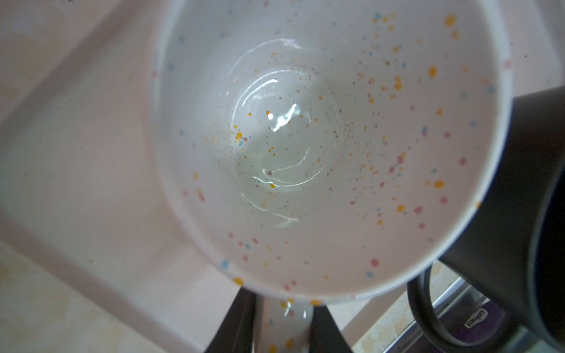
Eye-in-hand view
The in-plane displacement between the gripper axis and the black cup amounts to 7.7 centimetres right and 3.5 centimetres up.
